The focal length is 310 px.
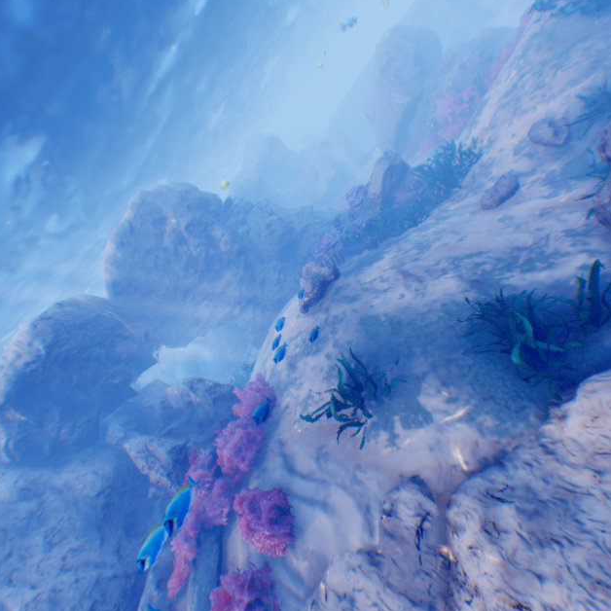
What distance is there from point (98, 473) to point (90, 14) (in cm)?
1349

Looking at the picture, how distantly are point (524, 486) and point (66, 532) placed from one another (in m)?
10.2

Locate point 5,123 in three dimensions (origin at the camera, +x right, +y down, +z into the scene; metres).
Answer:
(-9.05, -5.50, 9.39)

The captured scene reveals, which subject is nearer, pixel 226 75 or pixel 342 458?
pixel 342 458

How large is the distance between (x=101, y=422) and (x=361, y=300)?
10723 mm

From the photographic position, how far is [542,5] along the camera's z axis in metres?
10.5

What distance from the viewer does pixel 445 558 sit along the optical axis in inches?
186

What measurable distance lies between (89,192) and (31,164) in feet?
18.0

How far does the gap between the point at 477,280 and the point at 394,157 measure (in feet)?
31.9

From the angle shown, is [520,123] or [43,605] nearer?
[43,605]

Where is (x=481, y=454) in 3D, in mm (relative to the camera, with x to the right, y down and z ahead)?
(2797, 2379, 4956)

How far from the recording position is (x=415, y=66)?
19.4 metres

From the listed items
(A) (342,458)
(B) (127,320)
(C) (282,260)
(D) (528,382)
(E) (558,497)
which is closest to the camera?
(E) (558,497)

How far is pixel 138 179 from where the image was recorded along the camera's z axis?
850 inches

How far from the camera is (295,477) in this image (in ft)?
20.8

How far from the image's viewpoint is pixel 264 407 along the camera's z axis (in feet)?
22.5

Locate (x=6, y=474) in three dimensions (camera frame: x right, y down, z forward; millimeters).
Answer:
(-8459, 4776, 8805)

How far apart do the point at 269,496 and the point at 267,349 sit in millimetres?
6329

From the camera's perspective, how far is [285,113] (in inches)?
2658

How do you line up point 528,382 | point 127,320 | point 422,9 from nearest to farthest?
point 528,382, point 127,320, point 422,9

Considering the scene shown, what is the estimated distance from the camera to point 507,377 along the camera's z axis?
533cm

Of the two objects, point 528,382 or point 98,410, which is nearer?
point 528,382

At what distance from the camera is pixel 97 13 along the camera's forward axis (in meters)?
9.52
